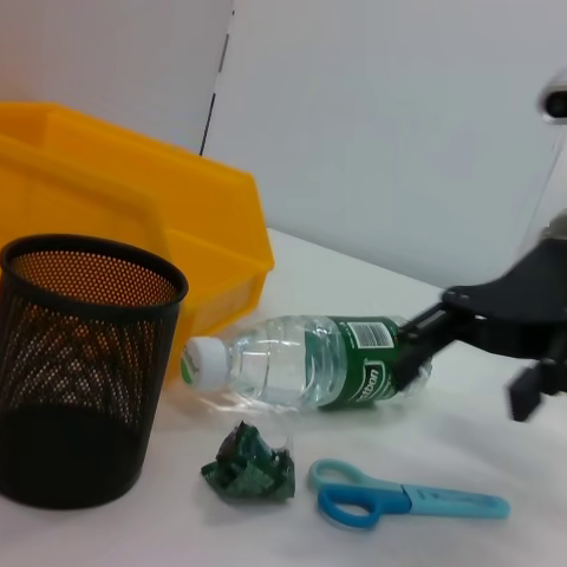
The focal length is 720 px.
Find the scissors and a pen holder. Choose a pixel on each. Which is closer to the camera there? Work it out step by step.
Scissors: pixel (404, 502), depth ≈ 39.6 cm
Pen holder: pixel (76, 366), depth ≈ 30.8 cm
Compare the depths: 30.8 < 39.6
Closer to the camera: pen holder
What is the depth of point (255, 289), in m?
0.539
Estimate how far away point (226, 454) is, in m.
0.369
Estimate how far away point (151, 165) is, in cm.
55.2
